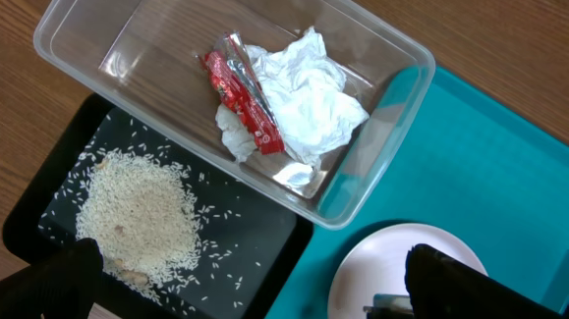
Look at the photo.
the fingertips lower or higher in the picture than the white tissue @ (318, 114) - lower
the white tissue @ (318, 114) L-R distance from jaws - 68 mm right
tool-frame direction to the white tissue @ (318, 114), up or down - down
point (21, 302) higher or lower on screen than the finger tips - lower
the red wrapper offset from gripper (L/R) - 20 mm left
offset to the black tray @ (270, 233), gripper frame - 17 mm right; 178 mm down; 211 mm forward
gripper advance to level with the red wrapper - 247 mm
